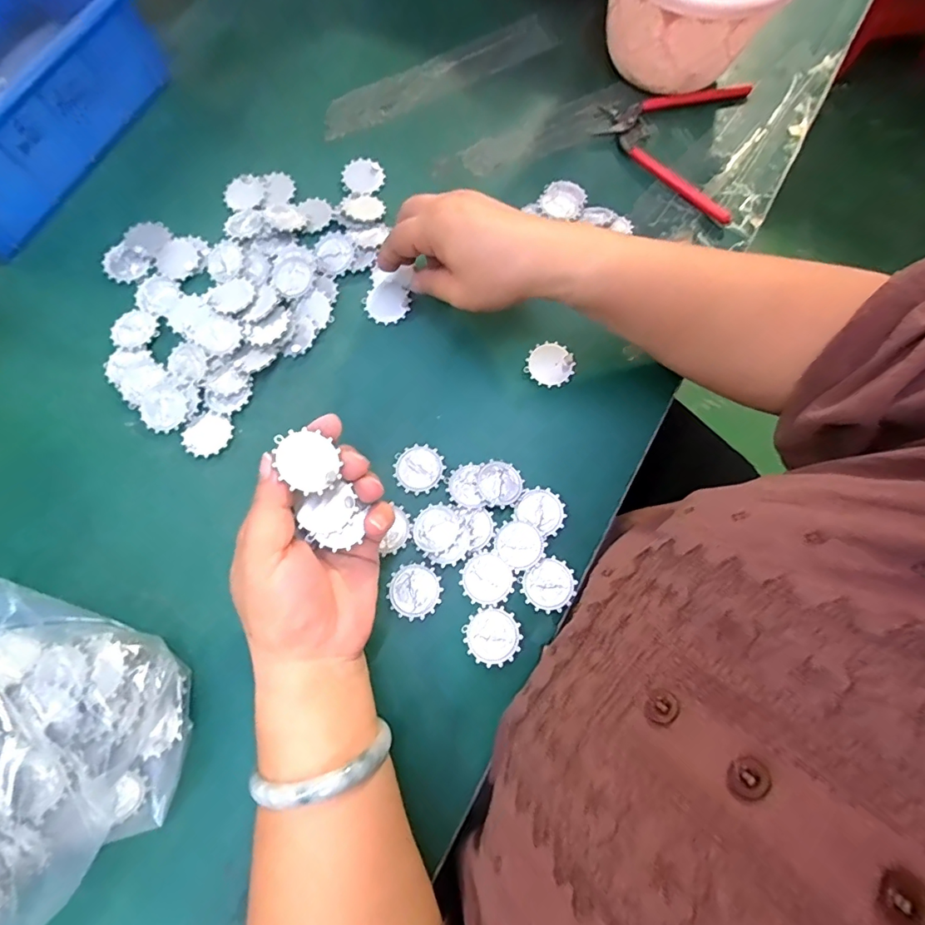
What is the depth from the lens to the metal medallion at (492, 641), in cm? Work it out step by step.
Edge pixels: (490, 607), (490, 668)
Physical size across the line of sight ~ 3.7 cm
Size in the image = 668 - 607 = 61 px
Focal length ~ 480 px
Depth = focal length * physical size / size in the image = 480 * 3.7 / 61 = 29.1 cm
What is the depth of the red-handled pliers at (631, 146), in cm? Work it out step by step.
Edge pixels: (600, 107), (730, 223)
Physical size across the line of sight ~ 14.8 cm
Size in the image = sqrt((730 - 600)**2 + (223 - 107)**2) = 174 px
Depth = focal length * physical size / size in the image = 480 * 14.8 / 174 = 40.8 cm
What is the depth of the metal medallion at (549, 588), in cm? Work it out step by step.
Edge pixels: (548, 557), (548, 613)
Physical size across the line of sight ~ 3.6 cm
Size in the image = 613 - 557 = 56 px
Depth = focal length * physical size / size in the image = 480 * 3.6 / 56 = 30.9 cm
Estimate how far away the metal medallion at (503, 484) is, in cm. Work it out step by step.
Edge pixels: (500, 461), (500, 508)
Physical size across the line of sight ~ 3.2 cm
Size in the image = 508 - 461 = 47 px
Depth = focal length * physical size / size in the image = 480 * 3.2 / 47 = 32.7 cm
